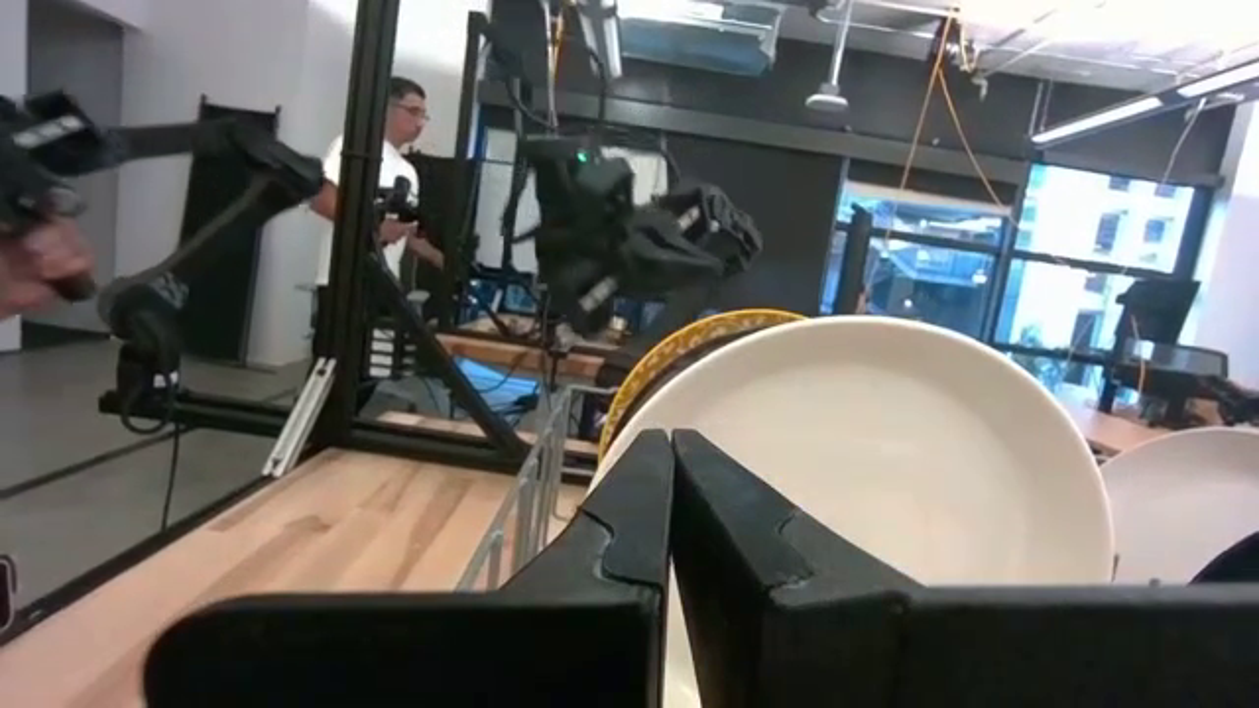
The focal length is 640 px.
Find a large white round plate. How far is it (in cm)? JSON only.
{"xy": [880, 415], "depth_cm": 27.1}
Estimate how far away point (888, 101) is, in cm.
452.9
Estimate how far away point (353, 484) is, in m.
0.672
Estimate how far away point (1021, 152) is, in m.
4.413
